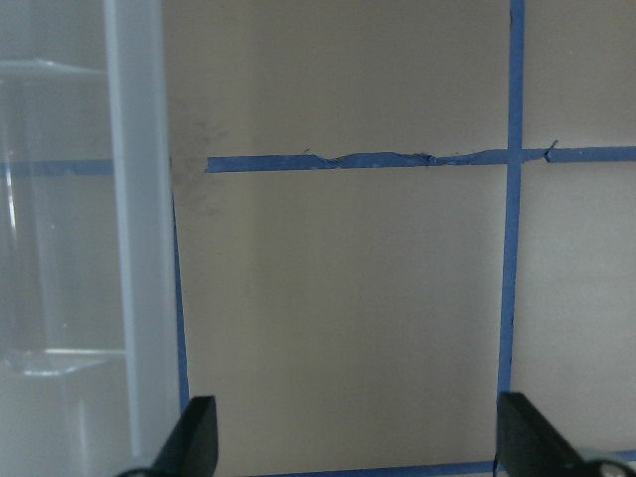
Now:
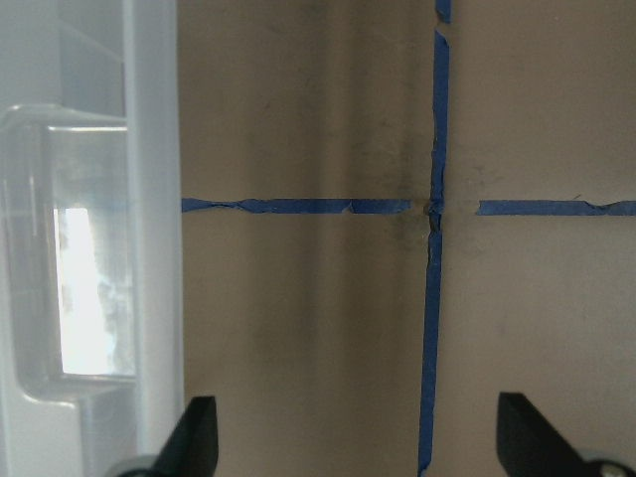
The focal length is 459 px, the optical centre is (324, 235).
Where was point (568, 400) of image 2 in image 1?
[322, 356]
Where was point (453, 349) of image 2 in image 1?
[199, 310]
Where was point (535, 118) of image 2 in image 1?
[254, 71]
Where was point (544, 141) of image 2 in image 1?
[265, 94]
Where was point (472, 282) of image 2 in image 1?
[210, 242]
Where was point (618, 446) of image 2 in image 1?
[377, 399]
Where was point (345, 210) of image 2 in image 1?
[67, 172]
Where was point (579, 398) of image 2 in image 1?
[332, 353]
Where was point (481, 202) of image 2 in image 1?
[209, 159]
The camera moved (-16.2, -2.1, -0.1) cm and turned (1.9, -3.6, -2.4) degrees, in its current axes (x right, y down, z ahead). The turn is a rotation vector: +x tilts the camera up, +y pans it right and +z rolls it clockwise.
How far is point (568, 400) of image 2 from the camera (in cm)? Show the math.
Match in image 1: (322, 356)
Lens distortion: small
Corrected for the turn = (322, 356) rotated by (-1.9, 3.6, 2.4) degrees = (346, 373)
Disparity in x = 346 - 568 = -222 px
Pixels from centre = 346 - 324 = 22 px
Depth = (focal length * move right - pixels from centre * move ahead) / disparity = (459 * (-16.2) - 22 * (-0.1)) / (-222) = (-7435.8 - (-2.2)) / (-222) = -7433.6 / (-222) = 33.5 cm
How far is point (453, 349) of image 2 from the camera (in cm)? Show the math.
Match in image 1: (199, 310)
Lens distortion: small
Corrected for the turn = (199, 310) rotated by (-1.9, 3.6, 2.4) degrees = (226, 320)
Disparity in x = 226 - 453 = -227 px
Pixels from centre = 226 - 324 = -98 px
Depth = (focal length * move right - pixels from centre * move ahead) / disparity = (459 * (-16.2) - (-98) * (-0.1)) / (-227) = (-7435.8 - 9.8) / (-227) = -7445.6 / (-227) = 32.8 cm
